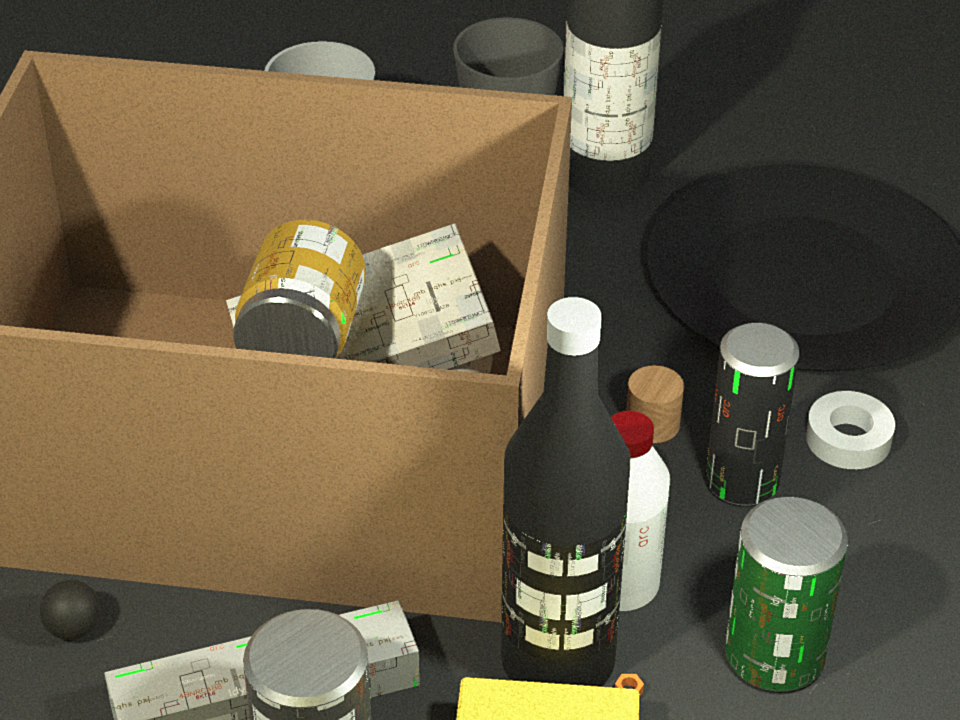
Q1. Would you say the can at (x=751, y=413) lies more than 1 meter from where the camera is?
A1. yes

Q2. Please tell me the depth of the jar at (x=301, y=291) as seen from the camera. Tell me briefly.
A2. About 1.32 meters.

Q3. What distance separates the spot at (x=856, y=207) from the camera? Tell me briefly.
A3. Depth: 1.67 meters.

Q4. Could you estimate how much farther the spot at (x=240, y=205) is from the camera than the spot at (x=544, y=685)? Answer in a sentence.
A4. The spot at (x=240, y=205) is farther by 0.25 meters.

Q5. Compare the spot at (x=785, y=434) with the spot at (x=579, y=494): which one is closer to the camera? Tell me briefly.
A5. Looks like the spot at (x=579, y=494).

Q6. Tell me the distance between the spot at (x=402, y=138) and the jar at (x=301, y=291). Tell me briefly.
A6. About 0.19 meters.

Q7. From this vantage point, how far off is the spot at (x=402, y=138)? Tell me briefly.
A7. About 1.45 meters.

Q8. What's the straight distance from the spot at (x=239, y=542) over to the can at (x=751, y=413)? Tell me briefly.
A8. Looks like 0.36 meters.

